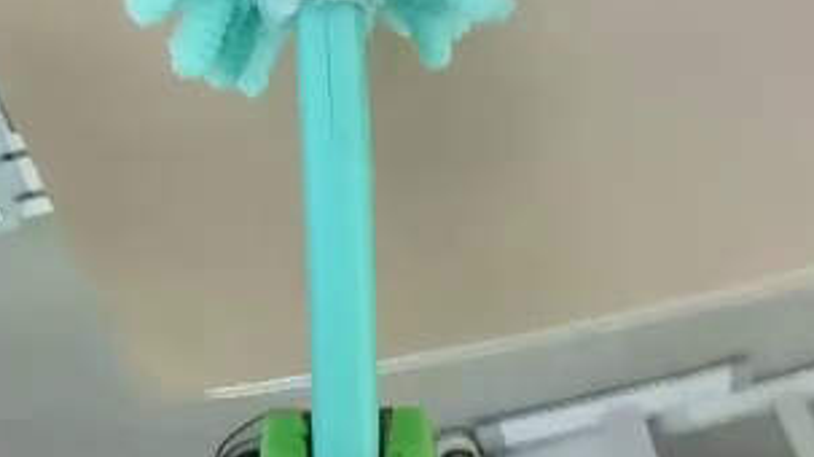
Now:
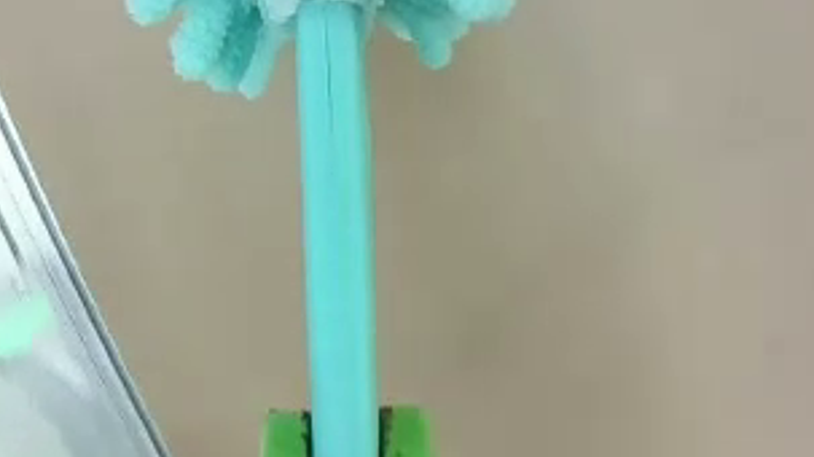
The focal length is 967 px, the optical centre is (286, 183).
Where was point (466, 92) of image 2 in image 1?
out of view
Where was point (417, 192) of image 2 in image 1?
out of view
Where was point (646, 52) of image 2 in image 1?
out of view
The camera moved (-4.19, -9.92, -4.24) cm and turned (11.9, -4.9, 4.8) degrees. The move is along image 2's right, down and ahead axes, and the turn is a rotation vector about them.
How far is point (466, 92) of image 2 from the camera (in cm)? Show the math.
In image 1: out of view, so can't triangulate
Depth by eye ≈ 40.1 cm
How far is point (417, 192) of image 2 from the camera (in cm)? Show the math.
In image 1: out of view, so can't triangulate
Depth by eye ≈ 41.7 cm
